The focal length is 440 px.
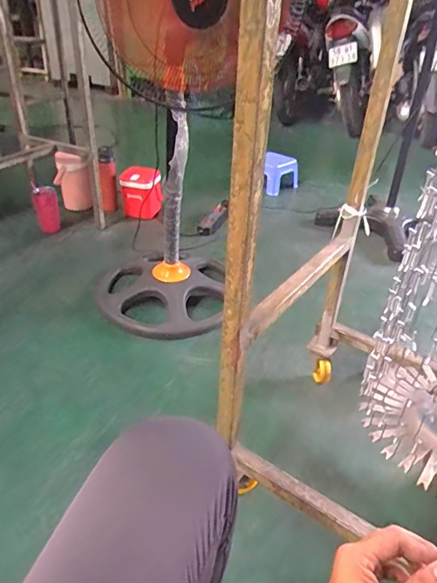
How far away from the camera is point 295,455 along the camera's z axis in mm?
967

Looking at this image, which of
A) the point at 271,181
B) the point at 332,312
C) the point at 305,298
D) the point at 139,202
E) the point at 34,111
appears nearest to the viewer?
the point at 332,312

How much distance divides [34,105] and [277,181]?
143.1cm

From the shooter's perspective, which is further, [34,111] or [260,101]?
[34,111]

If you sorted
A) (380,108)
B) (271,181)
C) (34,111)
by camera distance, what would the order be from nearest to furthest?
(380,108) → (271,181) → (34,111)

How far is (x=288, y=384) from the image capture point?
114.7 centimetres

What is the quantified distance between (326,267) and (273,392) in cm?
39.2

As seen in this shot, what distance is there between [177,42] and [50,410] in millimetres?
949

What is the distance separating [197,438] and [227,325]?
0.26 meters

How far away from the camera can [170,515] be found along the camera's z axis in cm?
37.2

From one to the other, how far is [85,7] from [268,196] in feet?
4.43

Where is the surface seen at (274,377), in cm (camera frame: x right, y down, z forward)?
(14.8, 22.8, 116.0)

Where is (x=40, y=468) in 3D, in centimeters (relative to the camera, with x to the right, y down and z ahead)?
(-36.9, 36.7, 90.4)

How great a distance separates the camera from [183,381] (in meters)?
1.16

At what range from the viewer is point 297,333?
1310mm

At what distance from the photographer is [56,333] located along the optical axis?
1.25m

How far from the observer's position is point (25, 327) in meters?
1.28

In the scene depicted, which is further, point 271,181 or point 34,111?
point 34,111

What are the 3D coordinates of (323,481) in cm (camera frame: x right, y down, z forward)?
(22.2, 40.2, 92.3)

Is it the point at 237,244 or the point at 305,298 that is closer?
the point at 237,244

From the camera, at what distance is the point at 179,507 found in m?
0.37

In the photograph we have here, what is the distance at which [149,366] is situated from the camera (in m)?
1.17

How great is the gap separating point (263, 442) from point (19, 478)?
51.5 centimetres
